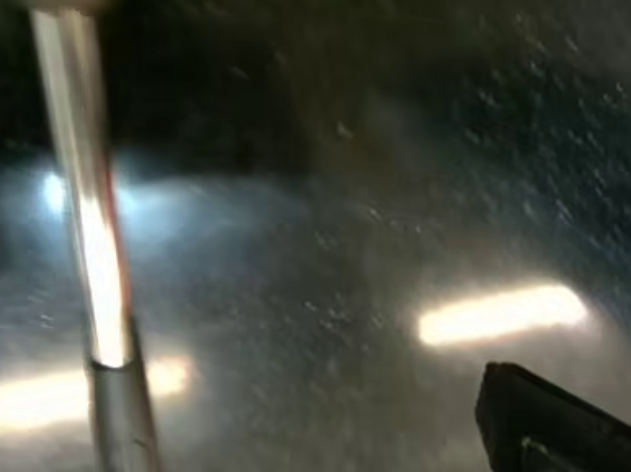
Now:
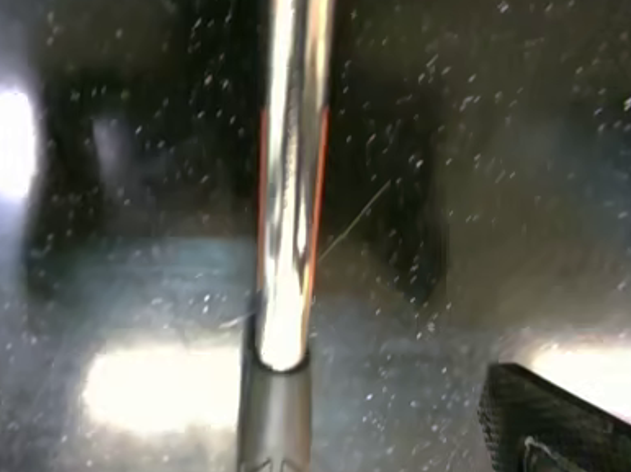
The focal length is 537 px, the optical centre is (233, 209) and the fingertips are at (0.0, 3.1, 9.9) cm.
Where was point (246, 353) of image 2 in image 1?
[87, 359]
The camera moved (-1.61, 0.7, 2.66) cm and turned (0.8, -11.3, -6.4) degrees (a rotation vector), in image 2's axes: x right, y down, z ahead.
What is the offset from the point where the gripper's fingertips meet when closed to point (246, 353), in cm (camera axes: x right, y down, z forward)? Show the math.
Same point in image 1: (87, 359)
Lens distortion: small
With the camera's turn undone = (87, 359) rotated by (-0.8, 11.3, 6.4) degrees = (180, 351)
Disparity in x = 180 - 246 = -66 px
Pixels from centre = 180 - 233 = -53 px
Depth = (focal length × move right - pixels from centre × move ahead) / disparity = (537 × (-1.61) - (-53) × 2.66) / (-66) = (-864.57 - (-140.98)) / (-66) = -723.59 / (-66) = 11.0 cm
Right of the camera = (x - centre x) × depth / focal length = (246 - 233) × 11.0 / 537 = 0.3 cm
Down from the camera = (y - centre y) × depth / focal length = (353 - 209) × 11.0 / 537 = 2.9 cm
Offset = (right, down, depth) - fingertips = (0.3, 2.9, 11.0) - (0.0, 3.1, 9.9) = (0.3, -0.2, 1.1) cm
Would the fingertips close on that exact spot? maybe
